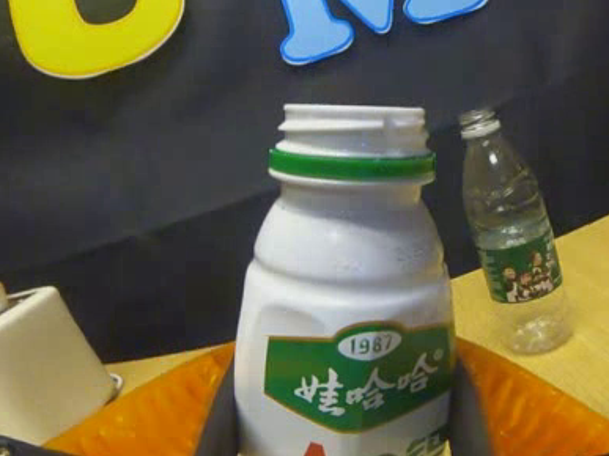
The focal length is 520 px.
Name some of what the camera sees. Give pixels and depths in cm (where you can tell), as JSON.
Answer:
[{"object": "clear water bottle", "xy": [513, 236]}, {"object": "white juice bottle", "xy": [345, 296], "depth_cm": 10.5}, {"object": "cream toaster", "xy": [7, 362], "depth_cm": 36.3}, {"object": "orange plate", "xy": [542, 422], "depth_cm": 9.7}]

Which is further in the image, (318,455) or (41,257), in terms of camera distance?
(41,257)

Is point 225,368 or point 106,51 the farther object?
point 106,51

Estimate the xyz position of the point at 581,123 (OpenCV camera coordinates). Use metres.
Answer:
(0.440, -0.178, 0.721)

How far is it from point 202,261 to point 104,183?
18.6cm

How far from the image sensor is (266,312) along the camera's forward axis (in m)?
0.110

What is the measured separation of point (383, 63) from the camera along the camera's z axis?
0.690 metres

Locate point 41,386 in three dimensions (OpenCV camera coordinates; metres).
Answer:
(-0.229, 0.168, 0.392)

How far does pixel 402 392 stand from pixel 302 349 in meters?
0.025

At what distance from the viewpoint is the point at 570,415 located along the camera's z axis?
0.318 ft

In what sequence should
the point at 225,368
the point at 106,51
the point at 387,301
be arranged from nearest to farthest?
the point at 387,301 < the point at 225,368 < the point at 106,51

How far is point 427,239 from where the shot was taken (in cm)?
11.3

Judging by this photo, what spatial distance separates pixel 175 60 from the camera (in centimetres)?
67.0

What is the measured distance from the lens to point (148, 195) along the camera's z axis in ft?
2.287

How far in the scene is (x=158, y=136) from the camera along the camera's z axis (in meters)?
0.685

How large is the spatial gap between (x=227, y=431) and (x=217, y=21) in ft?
2.233

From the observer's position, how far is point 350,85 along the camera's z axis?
2.273 ft

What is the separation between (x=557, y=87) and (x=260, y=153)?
0.475m
